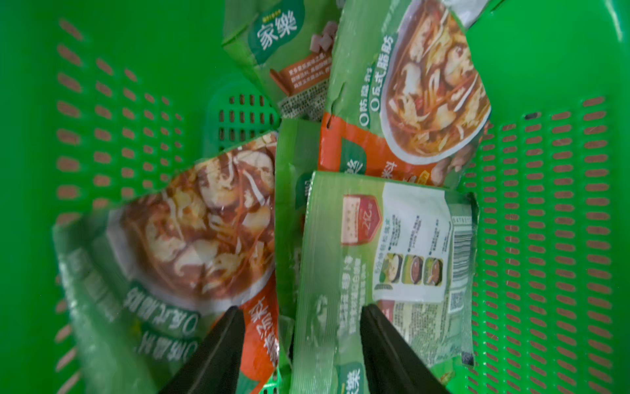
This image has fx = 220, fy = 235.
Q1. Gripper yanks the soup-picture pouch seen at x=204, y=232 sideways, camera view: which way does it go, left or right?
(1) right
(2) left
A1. 1

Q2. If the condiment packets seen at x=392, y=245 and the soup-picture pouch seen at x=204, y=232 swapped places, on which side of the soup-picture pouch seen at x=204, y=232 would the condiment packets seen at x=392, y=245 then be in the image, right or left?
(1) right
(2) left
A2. 2

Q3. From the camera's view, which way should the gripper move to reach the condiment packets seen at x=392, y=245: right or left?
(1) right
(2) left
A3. 1

